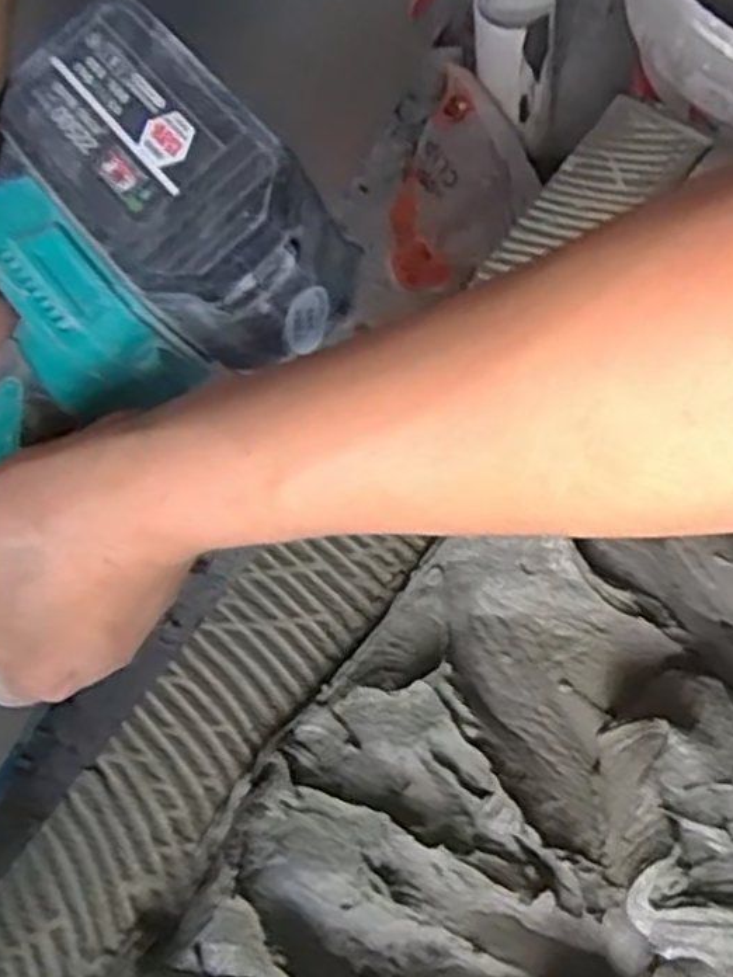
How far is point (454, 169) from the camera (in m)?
0.899
